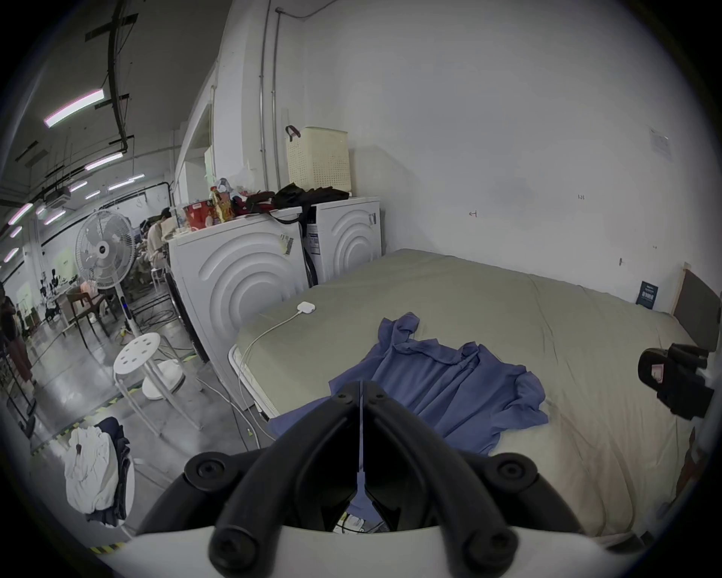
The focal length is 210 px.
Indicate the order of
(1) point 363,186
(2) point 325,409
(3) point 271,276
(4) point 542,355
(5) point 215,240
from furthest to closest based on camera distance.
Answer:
(1) point 363,186
(3) point 271,276
(5) point 215,240
(4) point 542,355
(2) point 325,409

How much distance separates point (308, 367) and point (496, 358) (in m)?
0.45

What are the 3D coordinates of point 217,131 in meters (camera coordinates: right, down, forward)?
(-1.481, -1.639, 1.469)

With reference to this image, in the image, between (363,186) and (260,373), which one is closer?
(260,373)

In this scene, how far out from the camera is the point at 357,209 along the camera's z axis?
1179 millimetres

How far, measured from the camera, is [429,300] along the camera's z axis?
72.6cm

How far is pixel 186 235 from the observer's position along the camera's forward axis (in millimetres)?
535

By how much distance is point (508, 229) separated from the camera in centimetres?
100.1

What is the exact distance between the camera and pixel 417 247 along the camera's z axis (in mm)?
1437

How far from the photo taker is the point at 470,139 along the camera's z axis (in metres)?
0.93

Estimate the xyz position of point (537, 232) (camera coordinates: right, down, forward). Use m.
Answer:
(0.971, -0.315, 0.893)

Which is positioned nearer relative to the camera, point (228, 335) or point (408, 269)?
point (228, 335)

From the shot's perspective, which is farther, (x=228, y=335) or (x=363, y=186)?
(x=363, y=186)

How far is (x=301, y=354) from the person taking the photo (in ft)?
1.72

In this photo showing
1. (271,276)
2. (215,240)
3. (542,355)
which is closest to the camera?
(542,355)

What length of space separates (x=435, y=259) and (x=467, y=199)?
429 mm

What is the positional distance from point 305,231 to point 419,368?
84.9 centimetres

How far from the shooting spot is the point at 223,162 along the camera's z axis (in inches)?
61.61

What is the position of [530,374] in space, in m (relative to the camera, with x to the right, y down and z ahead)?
(0.368, 0.185, 0.348)

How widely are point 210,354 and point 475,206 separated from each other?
4.980ft

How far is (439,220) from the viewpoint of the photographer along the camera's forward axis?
4.144 ft

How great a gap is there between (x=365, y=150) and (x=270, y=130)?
2.813 ft

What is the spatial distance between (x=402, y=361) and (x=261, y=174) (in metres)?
1.75
